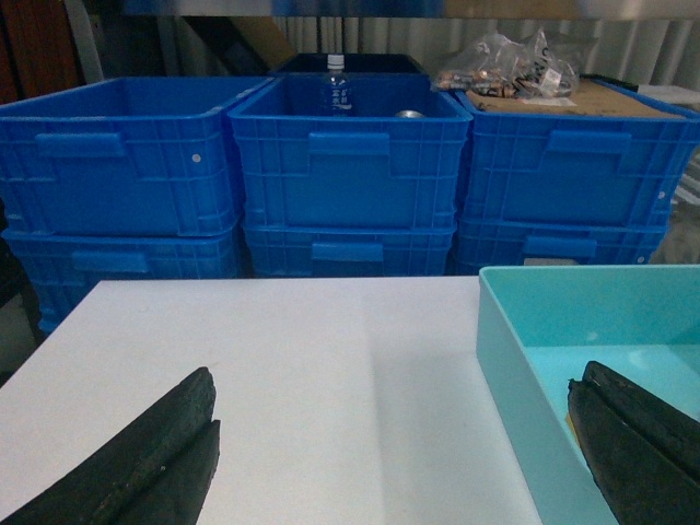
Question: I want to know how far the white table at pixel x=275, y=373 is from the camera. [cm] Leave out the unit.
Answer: 45.1

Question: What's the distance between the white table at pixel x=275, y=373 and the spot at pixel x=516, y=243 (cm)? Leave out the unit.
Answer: 42.0

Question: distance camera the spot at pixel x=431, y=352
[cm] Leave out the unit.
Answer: 47.8

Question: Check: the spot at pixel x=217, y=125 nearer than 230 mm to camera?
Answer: no

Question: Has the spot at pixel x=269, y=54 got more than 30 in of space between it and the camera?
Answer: yes

